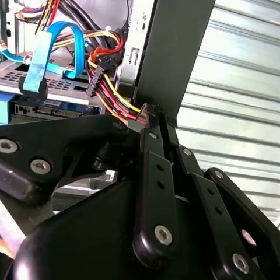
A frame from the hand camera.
Q1. Can you tell how far the point at (205, 9) is from the camera? In cm, please.
A1. 14.5 centimetres.

Q2. Let me know the depth of the disk located at (6, 105). In cm, please.
A2. 18.0 centimetres.

Q3. For this image, determine the depth of the point at (231, 123). In cm, please.
A3. 39.5 centimetres.

Q4. distance camera the point at (7, 141)
In cm, please.
A4. 7.4 centimetres.

Q5. Could you estimate how far the point at (26, 220) is from the camera? In cm, please.
A5. 6.5 centimetres.

Q6. What is the true 3D distance from the disk located at (6, 105) to the point at (205, 9)? In cm, please.
A6. 16.1 centimetres.

Q7. what is distance of the point at (279, 102) to the camera
In cm, please.
A7. 38.4 centimetres.

Q8. Taking 20 centimetres as the threshold, is the point at (111, 135) beyond it from the camera? Answer yes or no.
A8. No.

